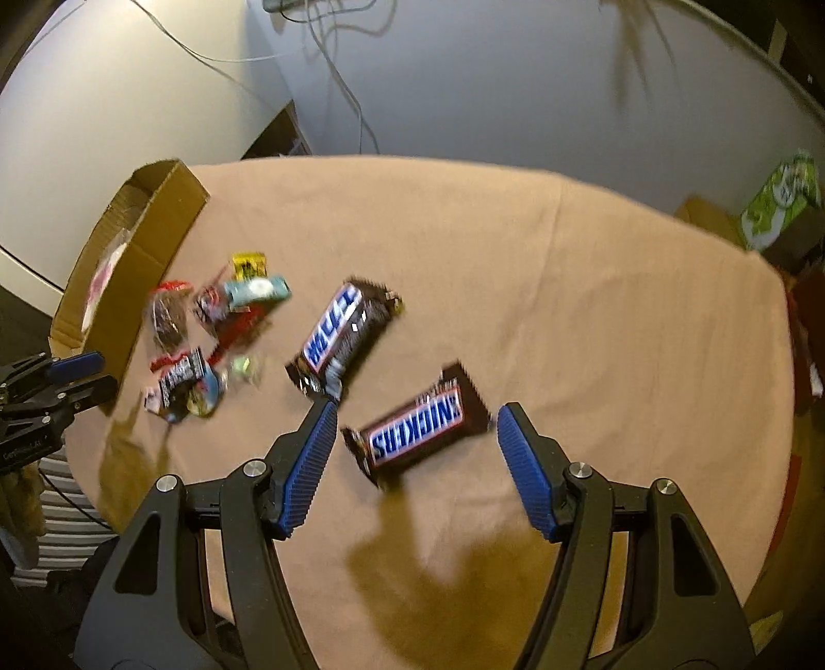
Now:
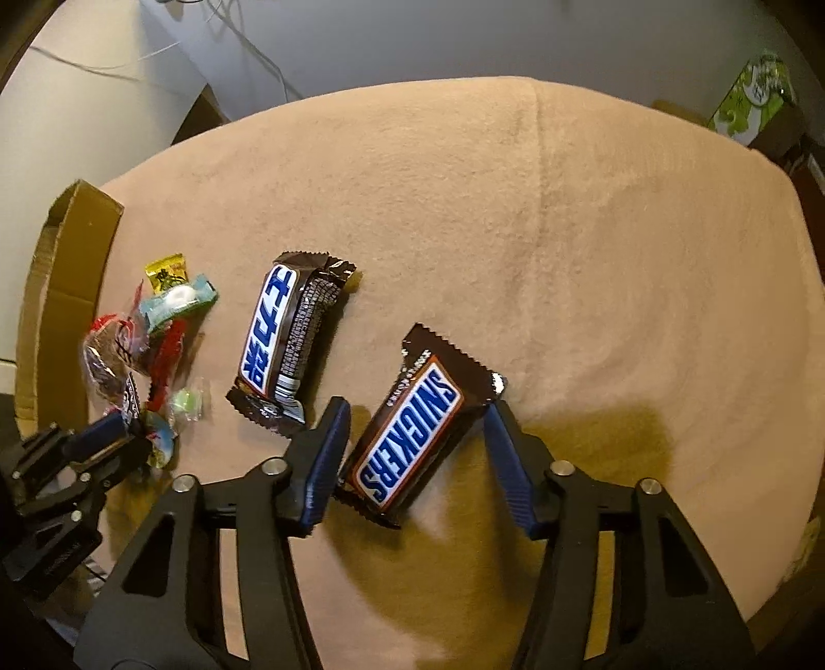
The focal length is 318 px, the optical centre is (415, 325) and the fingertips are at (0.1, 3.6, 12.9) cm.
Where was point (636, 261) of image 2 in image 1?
[601, 337]
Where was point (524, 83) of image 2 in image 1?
[556, 183]
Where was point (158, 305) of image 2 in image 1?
[241, 288]
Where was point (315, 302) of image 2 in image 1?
[370, 317]
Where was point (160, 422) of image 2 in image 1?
[212, 377]
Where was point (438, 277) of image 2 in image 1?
[457, 320]
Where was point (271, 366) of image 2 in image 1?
[328, 353]
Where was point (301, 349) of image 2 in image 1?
[353, 346]
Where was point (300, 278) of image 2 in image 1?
[364, 297]
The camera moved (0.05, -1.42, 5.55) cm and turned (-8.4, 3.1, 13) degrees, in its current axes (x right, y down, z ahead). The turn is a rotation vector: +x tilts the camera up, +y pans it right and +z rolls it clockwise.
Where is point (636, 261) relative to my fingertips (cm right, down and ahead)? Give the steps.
Match in image 1: (601, 337)
Lens distortion: too large to triangulate
Estimated depth ≈ 11.5 cm
Right of the camera ≈ 9.9 cm
Down from the camera ≈ -2.9 cm
Offset = (right, down, depth) - fingertips = (9.9, -2.9, 11.5) - (0.1, 3.6, 12.9) = (9.8, -6.5, -1.4) cm
Between the fingers? no
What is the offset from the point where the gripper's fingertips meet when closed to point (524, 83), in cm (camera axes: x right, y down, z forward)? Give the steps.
Match in image 1: (556, 183)
Lens distortion: too large to triangulate
Estimated depth ≈ 14.1 cm
Right of the camera ≈ 6.5 cm
Down from the camera ≈ -14.5 cm
Offset = (right, down, depth) - fingertips = (6.5, -14.5, 14.1) - (0.1, 3.6, 12.9) = (6.4, -18.1, 1.2) cm
Between the fingers? no
